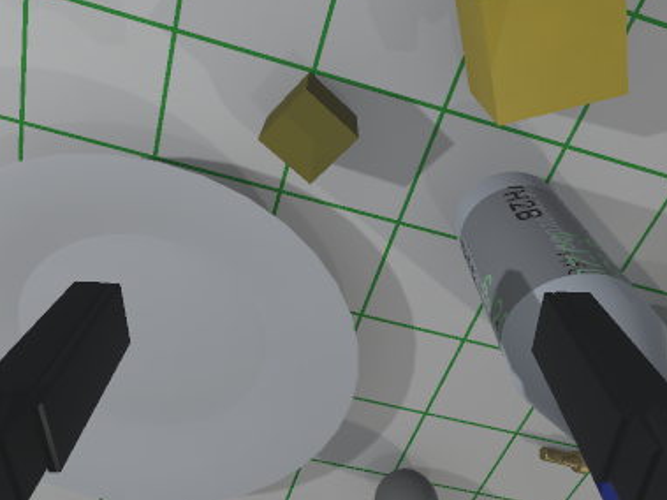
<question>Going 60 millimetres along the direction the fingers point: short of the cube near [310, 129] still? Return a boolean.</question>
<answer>True</answer>
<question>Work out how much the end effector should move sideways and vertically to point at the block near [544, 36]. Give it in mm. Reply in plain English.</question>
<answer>For the TCP to aim directly at the block near [544, 36], the required in-plane correction is 69 millimetres to the right and 51 millimetres up.</answer>
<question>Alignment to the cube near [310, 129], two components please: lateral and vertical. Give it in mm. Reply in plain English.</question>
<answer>To center the cube near [310, 129] on the tool axis, the gripper moves 10 millimetres to the left and 14 millimetres up.</answer>
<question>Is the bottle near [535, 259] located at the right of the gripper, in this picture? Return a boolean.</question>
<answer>True</answer>
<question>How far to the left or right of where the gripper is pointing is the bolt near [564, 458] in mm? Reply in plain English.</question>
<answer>Centering the tool tip on the bolt near [564, 458] calls for a sideways translation of 138 millimetres to the right.</answer>
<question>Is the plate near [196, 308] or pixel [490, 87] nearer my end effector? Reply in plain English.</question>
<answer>Of the plate near [196, 308] and pixel [490, 87], the manipulator's fingertips sit nearer to pixel [490, 87].</answer>
